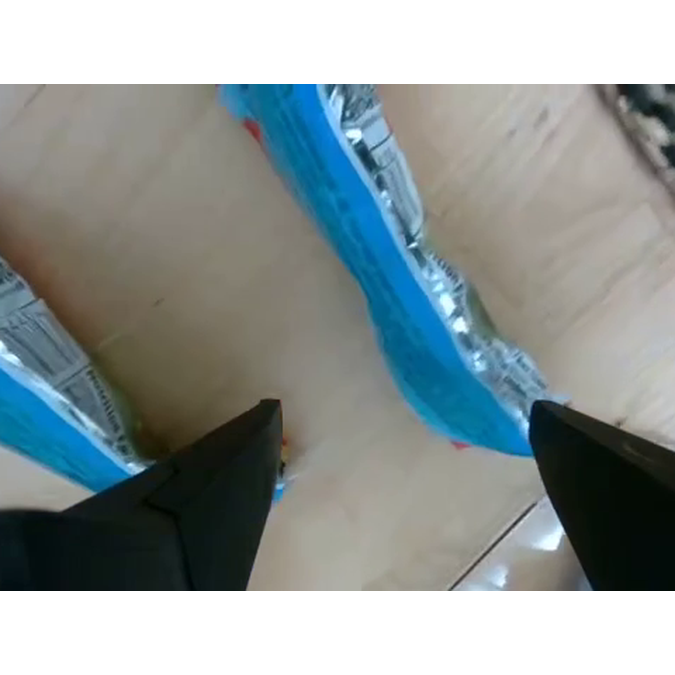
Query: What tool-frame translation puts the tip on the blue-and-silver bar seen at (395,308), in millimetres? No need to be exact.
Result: 3mm to the left, 26mm up, 3mm forward.
